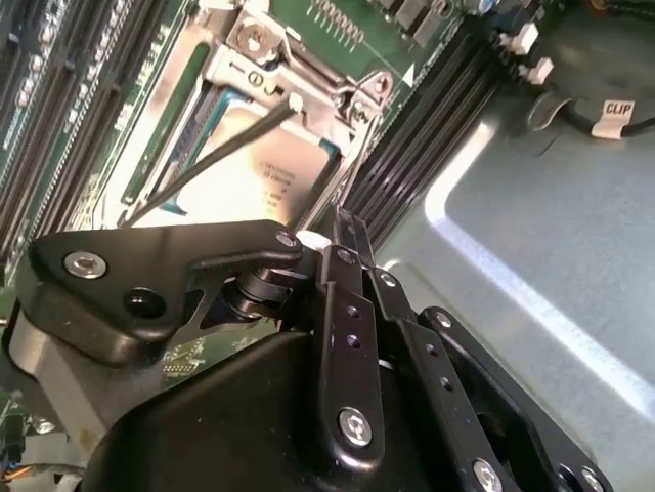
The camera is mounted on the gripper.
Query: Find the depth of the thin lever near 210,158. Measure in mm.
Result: 120
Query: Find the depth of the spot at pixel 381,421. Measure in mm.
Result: 67
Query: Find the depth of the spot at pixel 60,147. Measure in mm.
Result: 103
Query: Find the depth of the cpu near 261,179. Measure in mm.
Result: 133
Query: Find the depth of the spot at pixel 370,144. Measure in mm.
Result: 154
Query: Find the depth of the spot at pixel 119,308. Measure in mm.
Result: 65
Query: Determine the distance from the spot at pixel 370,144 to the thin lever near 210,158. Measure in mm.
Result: 63
